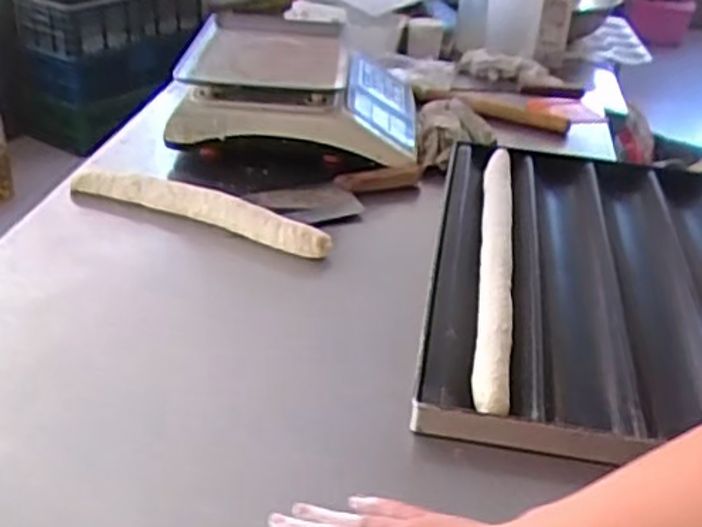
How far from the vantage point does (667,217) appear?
1.167 metres

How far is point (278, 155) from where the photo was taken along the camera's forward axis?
116.9 centimetres

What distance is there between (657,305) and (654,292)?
0.024m

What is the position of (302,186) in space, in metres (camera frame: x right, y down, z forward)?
(-0.066, -0.104, 1.103)

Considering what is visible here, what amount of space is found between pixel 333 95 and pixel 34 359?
1.831 ft

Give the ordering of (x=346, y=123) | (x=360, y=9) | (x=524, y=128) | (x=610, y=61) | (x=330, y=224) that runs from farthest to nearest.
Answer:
1. (x=610, y=61)
2. (x=360, y=9)
3. (x=524, y=128)
4. (x=346, y=123)
5. (x=330, y=224)

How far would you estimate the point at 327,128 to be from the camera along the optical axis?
1.135 meters

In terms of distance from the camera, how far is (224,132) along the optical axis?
114.1 cm

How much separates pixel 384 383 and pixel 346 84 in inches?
22.49

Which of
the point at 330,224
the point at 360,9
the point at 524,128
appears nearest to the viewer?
the point at 330,224

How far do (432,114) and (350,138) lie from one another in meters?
0.226

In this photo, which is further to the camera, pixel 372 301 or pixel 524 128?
pixel 524 128

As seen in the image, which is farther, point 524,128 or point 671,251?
point 524,128

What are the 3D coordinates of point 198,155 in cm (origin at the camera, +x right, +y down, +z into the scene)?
(-21.9, -15.6, 118.5)

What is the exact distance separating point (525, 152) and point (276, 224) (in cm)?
47.8

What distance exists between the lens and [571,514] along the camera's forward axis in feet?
1.666

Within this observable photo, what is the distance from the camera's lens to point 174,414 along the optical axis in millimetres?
731

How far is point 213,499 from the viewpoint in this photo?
0.654 meters

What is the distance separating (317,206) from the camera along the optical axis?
1108 mm

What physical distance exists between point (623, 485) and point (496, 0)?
4.721ft

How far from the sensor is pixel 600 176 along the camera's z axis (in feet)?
3.951

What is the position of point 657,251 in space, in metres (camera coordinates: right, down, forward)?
(0.445, -0.018, 1.167)

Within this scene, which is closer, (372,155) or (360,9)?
(372,155)
